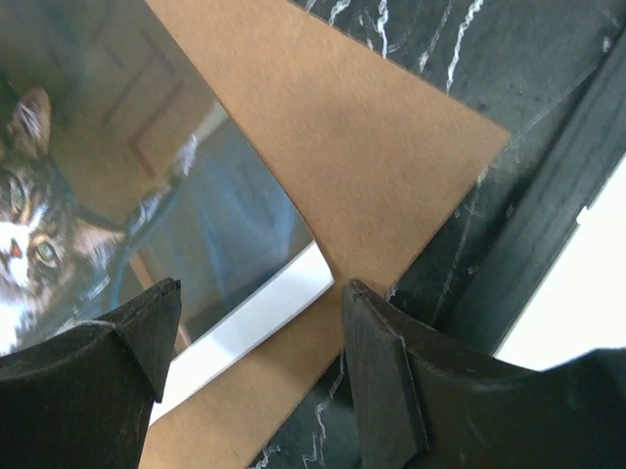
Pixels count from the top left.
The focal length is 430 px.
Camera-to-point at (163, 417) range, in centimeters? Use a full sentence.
From the look of it, the point at (163, 417) is 19.0 centimeters from the camera.
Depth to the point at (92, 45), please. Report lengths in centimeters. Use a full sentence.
Measured from the camera, the point at (92, 45) is 19.1 centimeters away.
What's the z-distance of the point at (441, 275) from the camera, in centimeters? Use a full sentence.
The point at (441, 275) appears at a camera distance of 14.5 centimeters.
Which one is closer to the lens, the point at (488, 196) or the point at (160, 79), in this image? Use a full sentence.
When the point at (488, 196) and the point at (160, 79) are compared by distance to the camera, the closer is the point at (488, 196).
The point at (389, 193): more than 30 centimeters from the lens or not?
nope
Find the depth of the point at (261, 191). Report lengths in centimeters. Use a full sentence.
The z-distance from the camera to the point at (261, 191) is 16.5 centimeters.
